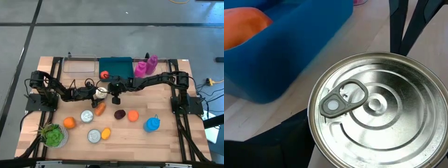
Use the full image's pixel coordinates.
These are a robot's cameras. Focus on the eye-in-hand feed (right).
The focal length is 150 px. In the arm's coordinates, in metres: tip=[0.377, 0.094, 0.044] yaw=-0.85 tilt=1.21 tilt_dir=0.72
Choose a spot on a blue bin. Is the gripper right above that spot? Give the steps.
Blue bin: at (277, 51)
Where the gripper would land: (371, 111)
Offset right in the picture ~ -0.087 m
Offset up in the picture ~ 0.056 m
Picture right, in the arm's axes = (cos(yaw), sin(yaw)) = (cos(-0.85), sin(-0.85)) = (0.660, -0.751)
Picture up, in the arm's axes = (-sin(yaw), cos(yaw)) = (0.751, 0.660)
Move = offset right * picture right + offset up * picture up = -0.087 * (0.660, -0.751) + 0.056 * (0.751, 0.660) = (-0.015, 0.102) m
Goal = tip + move = (0.377, 0.094) + (-0.015, 0.102) = (0.362, 0.196) m
Distance to move = sqrt((-0.015)**2 + 0.102**2) = 0.103 m
Lined up (within 0.02 m)? 0.103 >= 0.02, so no
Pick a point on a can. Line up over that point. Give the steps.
Can: at (379, 112)
Where the gripper would land: (371, 111)
Offset right in the picture ~ 0.002 m
Offset up in the picture ~ -0.018 m
Picture right, in the arm's axes = (cos(yaw), sin(yaw)) = (cos(-0.85), sin(-0.85)) = (0.660, -0.751)
Picture up, in the arm's axes = (-sin(yaw), cos(yaw)) = (0.751, 0.660)
Move = offset right * picture right + offset up * picture up = 0.002 * (0.660, -0.751) + (-0.018) * (0.751, 0.660) = (-0.012, -0.013) m
Goal = tip + move = (0.377, 0.094) + (-0.012, -0.013) = (0.365, 0.081) m
Distance to move = sqrt((-0.012)**2 + (-0.013)**2) = 0.018 m
Lined up before the move (within 0.02 m)? 0.018 < 0.02, so yes
